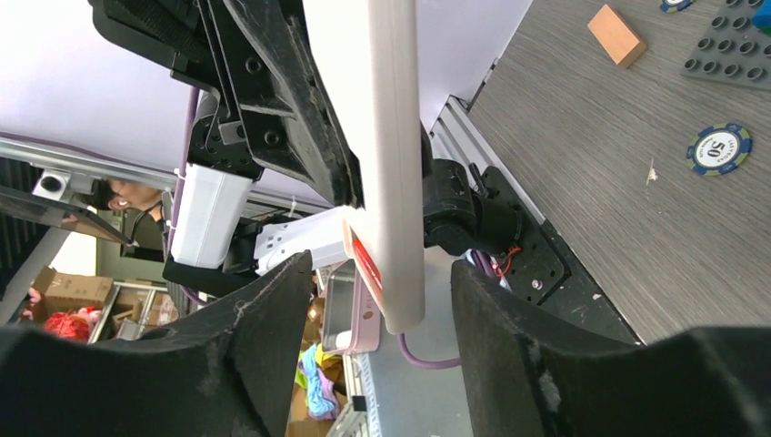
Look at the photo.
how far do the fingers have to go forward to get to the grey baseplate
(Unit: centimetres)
19.3 cm

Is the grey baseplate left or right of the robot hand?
right

